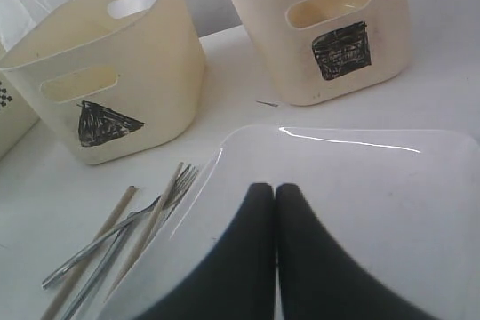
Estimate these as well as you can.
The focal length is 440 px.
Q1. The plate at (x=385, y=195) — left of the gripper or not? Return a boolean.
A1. False

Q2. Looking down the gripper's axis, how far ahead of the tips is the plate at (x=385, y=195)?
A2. About 18 centimeters

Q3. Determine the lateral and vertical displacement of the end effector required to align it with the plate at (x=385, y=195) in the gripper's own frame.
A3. Right: 9 centimeters, then down: 11 centimeters

